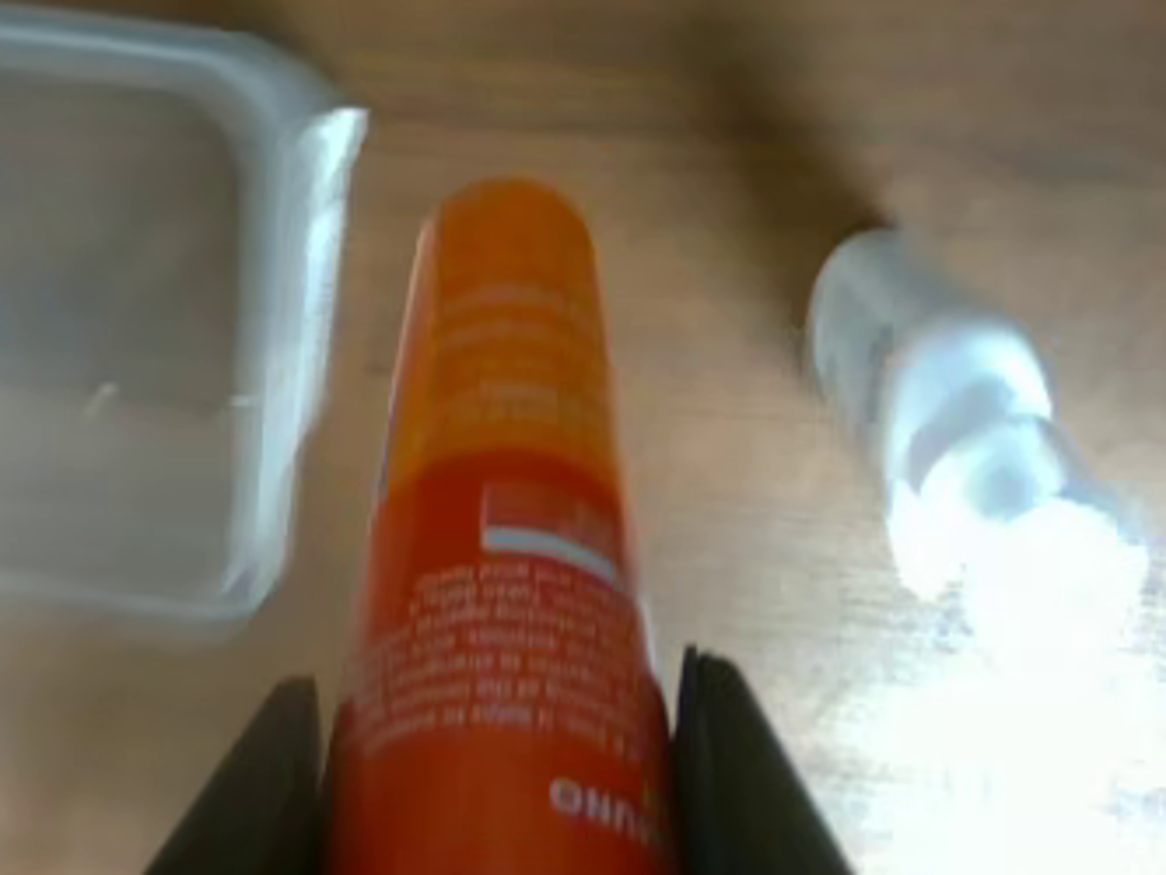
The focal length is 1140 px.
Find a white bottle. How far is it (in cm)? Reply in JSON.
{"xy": [1010, 533], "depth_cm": 20.6}
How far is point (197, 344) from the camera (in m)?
0.356
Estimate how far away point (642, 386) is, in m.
0.343
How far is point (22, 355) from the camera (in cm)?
36.5
